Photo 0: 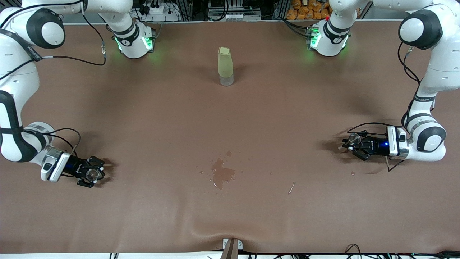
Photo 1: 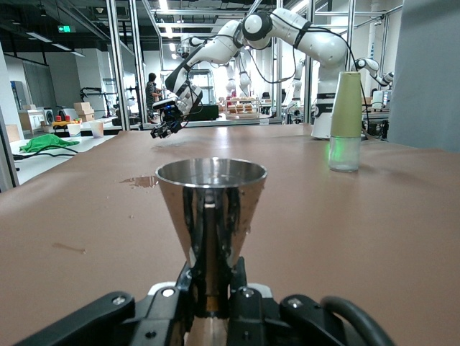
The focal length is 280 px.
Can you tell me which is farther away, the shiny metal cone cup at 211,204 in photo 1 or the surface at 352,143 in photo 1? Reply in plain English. Between the shiny metal cone cup at 211,204 in photo 1 and the surface at 352,143 in photo 1, the more distant from the lens is the surface at 352,143 in photo 1.
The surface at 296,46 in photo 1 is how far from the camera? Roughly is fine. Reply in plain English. From where the picture was taken, the surface at 296,46 in photo 1 is about 104cm away.
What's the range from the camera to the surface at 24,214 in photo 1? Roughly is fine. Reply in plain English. In camera coordinates, the surface at 24,214 in photo 1 has a depth of 48cm.
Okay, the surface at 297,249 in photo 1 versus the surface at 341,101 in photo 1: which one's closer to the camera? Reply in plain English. Comparing the surface at 297,249 in photo 1 with the surface at 341,101 in photo 1, the nearer to the camera is the surface at 297,249 in photo 1.
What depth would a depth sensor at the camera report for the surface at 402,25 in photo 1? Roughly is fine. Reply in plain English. The camera sees the surface at 402,25 in photo 1 at a depth of 172cm.
